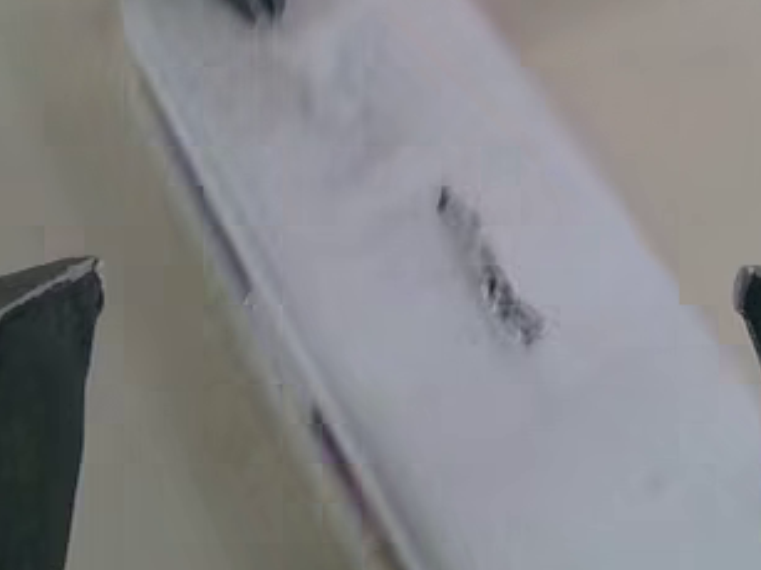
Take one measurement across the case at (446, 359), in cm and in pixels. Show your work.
True size ≈ 8.6 cm
Opposite edges: (291, 443), (650, 251)
Apparent size = √((650 - 291)² + (443 - 251)²) = 407 px
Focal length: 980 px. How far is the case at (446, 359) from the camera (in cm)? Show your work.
Distance = focal length × true size / apparent size = 980 × 8.6 / 407 = 20.7 cm
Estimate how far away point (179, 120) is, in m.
0.21
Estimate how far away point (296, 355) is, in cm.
19.5
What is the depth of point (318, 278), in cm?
19.9
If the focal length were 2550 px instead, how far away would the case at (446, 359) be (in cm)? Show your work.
Distance = focal length × true size / apparent size = 2550 × 8.6 / 407 = 53.9 cm
